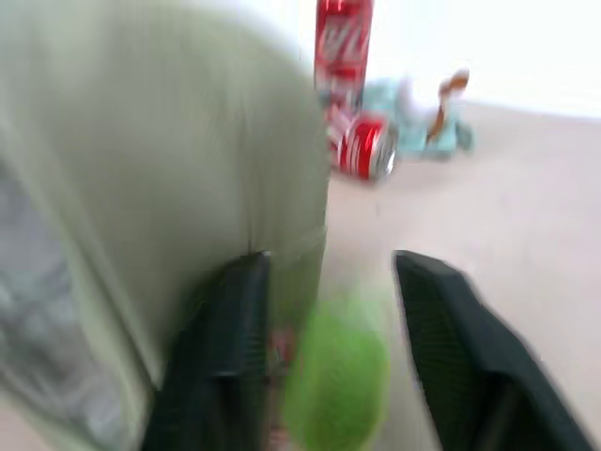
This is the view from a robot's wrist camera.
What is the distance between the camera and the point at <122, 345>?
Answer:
Roughly 2.9 in
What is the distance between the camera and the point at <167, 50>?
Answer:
Roughly 3.2 in
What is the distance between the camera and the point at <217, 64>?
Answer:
Roughly 3.5 in
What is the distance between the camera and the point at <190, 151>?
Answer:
Roughly 3.1 in
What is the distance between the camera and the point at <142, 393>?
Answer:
Roughly 3.0 in
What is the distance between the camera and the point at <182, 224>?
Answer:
Roughly 3.1 in
